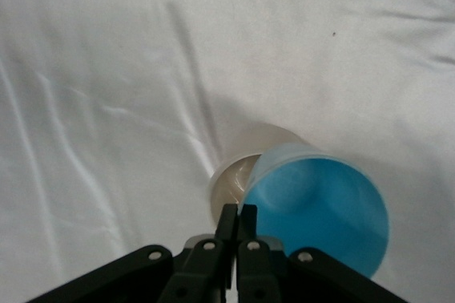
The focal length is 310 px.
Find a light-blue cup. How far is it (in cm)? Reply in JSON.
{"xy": [316, 202], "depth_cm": 22.7}
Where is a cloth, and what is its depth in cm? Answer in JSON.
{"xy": [157, 36], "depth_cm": 29.7}
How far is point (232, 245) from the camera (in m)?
0.130
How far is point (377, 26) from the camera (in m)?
0.287
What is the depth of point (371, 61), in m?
0.295
